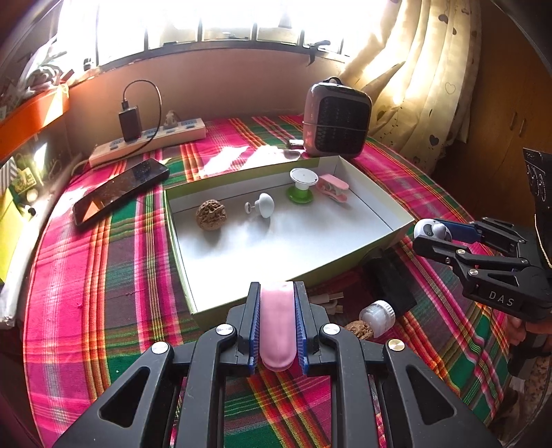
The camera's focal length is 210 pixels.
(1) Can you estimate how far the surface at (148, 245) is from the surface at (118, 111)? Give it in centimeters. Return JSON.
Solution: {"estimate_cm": 44.7}
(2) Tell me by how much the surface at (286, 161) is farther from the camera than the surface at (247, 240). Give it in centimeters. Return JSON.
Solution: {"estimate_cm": 12.1}
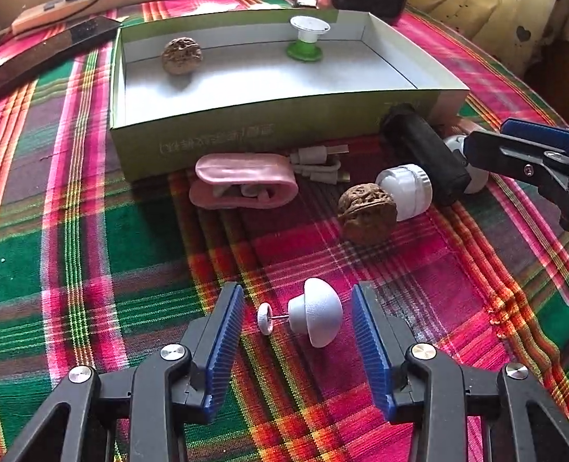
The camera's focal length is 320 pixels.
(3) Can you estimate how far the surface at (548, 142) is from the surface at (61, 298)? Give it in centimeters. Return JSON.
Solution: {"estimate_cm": 26.7}
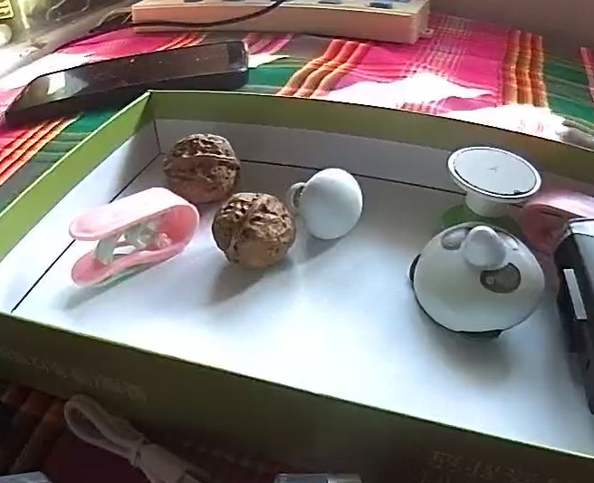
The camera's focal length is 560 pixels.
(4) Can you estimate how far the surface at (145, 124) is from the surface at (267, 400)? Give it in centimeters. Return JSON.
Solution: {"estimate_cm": 17.6}
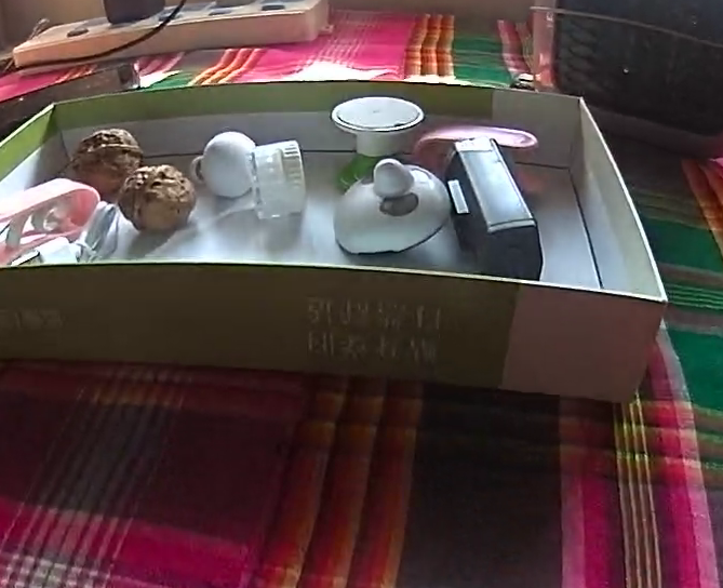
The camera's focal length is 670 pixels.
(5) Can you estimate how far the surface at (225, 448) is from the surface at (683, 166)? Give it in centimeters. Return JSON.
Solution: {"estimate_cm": 26.1}
